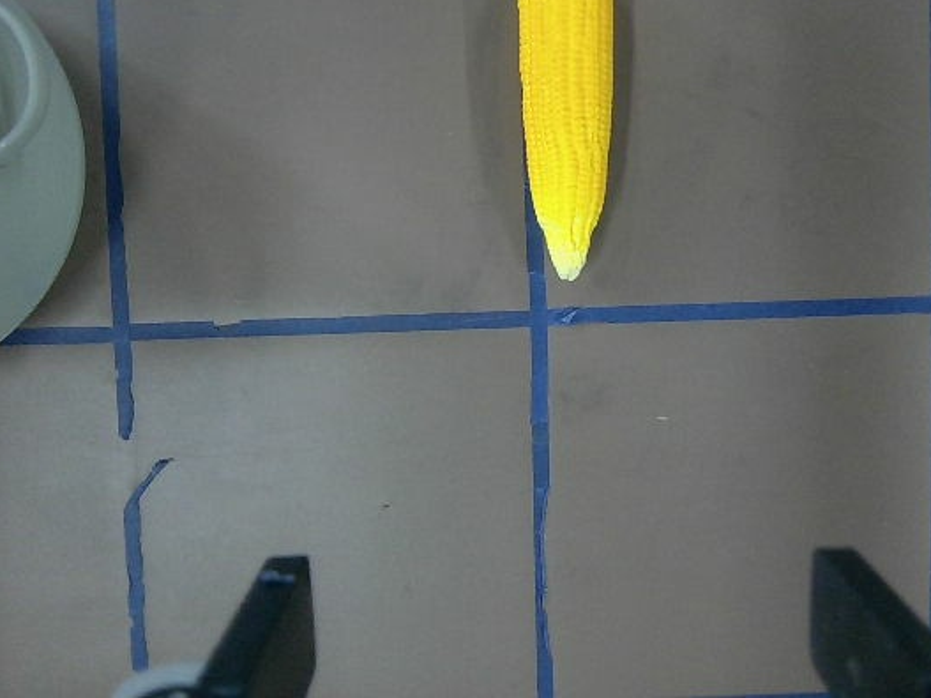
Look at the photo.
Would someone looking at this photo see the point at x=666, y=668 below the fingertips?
Yes.
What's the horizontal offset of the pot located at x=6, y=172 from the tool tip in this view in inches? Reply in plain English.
From here, 9 inches left.
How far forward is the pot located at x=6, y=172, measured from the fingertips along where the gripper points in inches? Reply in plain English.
9 inches along the approach axis.
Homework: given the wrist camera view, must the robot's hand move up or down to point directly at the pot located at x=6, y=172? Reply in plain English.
Direction: up.
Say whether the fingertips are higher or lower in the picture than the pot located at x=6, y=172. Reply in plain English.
The fingertips are lower in the picture.
